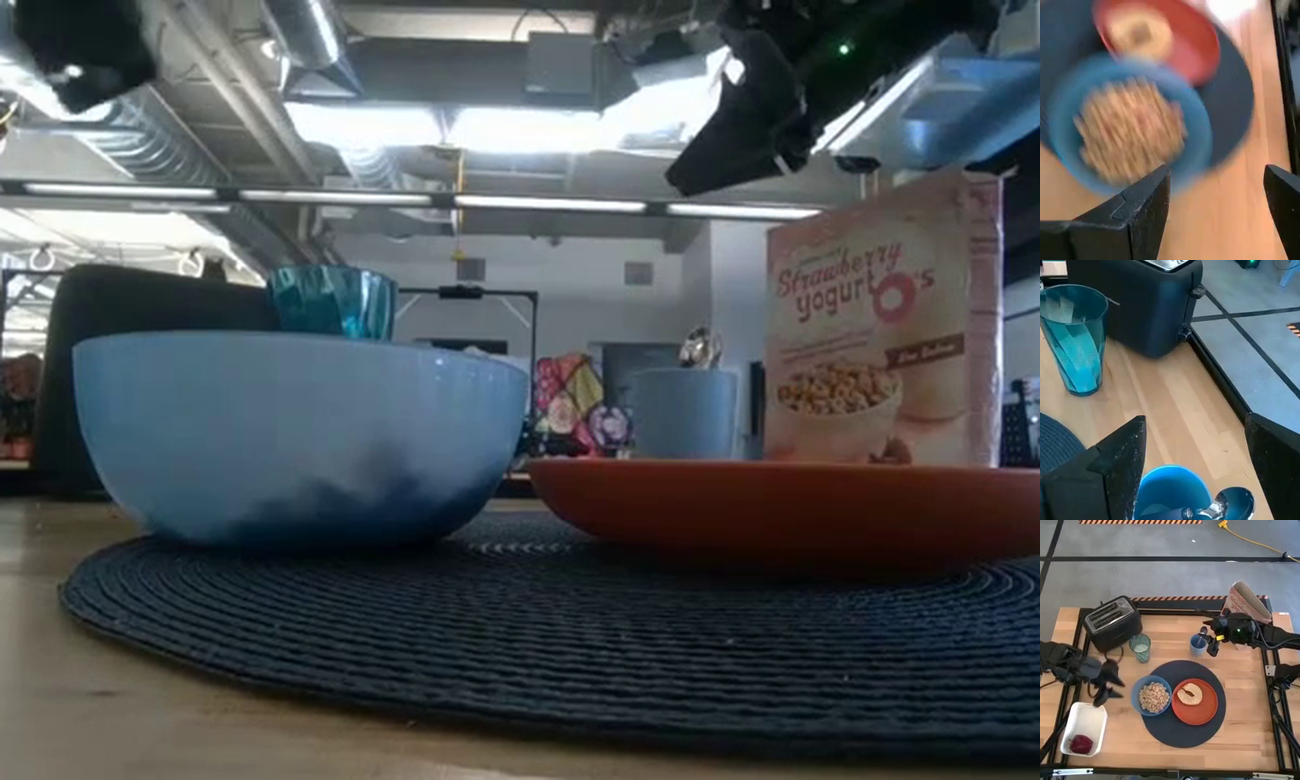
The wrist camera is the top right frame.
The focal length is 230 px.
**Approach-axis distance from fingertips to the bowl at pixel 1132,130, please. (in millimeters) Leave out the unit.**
167

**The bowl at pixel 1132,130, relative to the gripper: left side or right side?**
left

